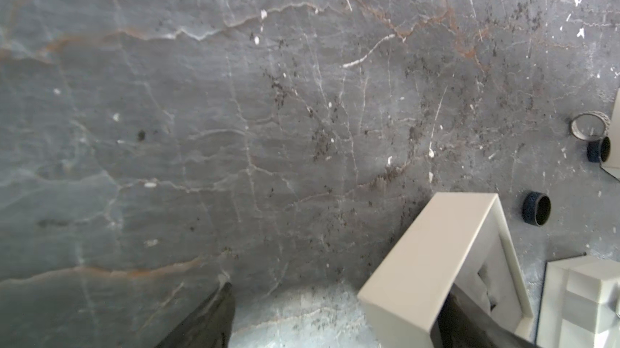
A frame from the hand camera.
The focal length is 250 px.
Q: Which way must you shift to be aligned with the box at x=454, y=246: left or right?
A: right
